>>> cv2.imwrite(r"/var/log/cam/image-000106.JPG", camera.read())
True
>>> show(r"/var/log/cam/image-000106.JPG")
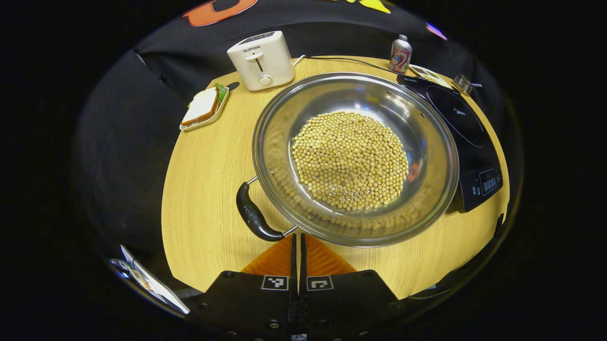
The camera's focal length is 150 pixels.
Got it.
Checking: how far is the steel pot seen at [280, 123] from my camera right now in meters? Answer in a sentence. The distance from the camera to the steel pot seen at [280, 123] comes out to 0.214 meters.
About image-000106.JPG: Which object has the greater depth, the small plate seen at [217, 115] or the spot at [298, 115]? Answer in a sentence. Ranking the small plate seen at [217, 115] and the spot at [298, 115] by depth, the farther comes out as the small plate seen at [217, 115].
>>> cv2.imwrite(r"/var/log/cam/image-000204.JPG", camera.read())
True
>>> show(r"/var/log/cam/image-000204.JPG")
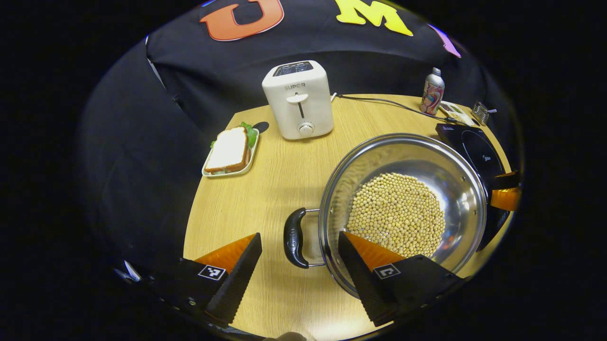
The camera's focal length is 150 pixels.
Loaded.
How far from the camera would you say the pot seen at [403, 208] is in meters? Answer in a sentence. Relative to the camera, the pot seen at [403, 208] sits at a depth of 0.195 meters.
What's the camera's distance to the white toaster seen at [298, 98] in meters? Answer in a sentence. The camera is separated from the white toaster seen at [298, 98] by 0.236 meters.
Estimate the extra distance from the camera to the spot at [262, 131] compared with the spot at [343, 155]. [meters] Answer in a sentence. In this image, the spot at [262, 131] is behind the spot at [343, 155] by roughly 0.102 meters.
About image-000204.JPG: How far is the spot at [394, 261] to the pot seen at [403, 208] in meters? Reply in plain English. Straight-line distance, the spot at [394, 261] to the pot seen at [403, 208]: 0.152 meters.
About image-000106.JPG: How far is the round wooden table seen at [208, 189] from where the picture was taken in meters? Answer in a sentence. As far as I can tell, the round wooden table seen at [208, 189] is 0.242 meters from the camera.
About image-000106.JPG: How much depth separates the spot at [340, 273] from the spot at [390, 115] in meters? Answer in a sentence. The distance from the camera to the spot at [390, 115] exceeds that to the spot at [340, 273] by 0.143 meters.
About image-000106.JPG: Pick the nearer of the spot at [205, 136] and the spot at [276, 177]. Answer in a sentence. The spot at [205, 136] and the spot at [276, 177] differ in depth, and the closer of them is the spot at [276, 177].
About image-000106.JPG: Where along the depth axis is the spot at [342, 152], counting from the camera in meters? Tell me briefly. The spot at [342, 152] is at a depth of 0.224 meters.
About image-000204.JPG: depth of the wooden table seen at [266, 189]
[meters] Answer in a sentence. The estimated depth of the wooden table seen at [266, 189] from the camera is 0.277 meters.
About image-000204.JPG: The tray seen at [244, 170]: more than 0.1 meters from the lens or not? Yep.
